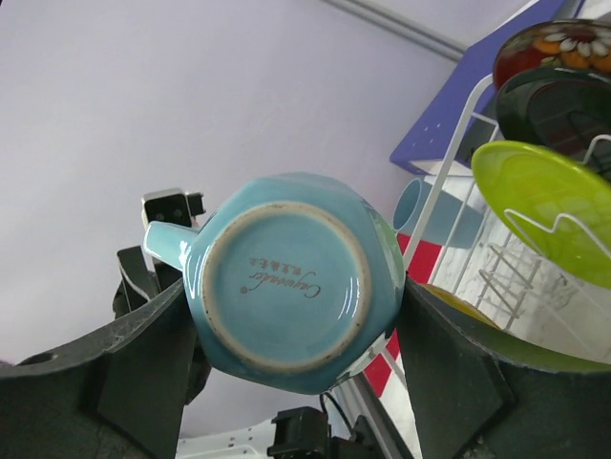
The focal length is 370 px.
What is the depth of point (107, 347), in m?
0.079
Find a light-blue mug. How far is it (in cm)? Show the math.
Location: (293, 272)
Edges: (197, 330), (385, 222)
Apparent size = √((385 − 197)² + (330 − 222)²) = 217 px
Actual size ≈ 6.4 cm
Distance = focal length × actual size / apparent size = 370 × 6.4 / 217 = 10.9 cm
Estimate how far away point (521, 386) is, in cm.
6.0
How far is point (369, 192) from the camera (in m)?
0.825
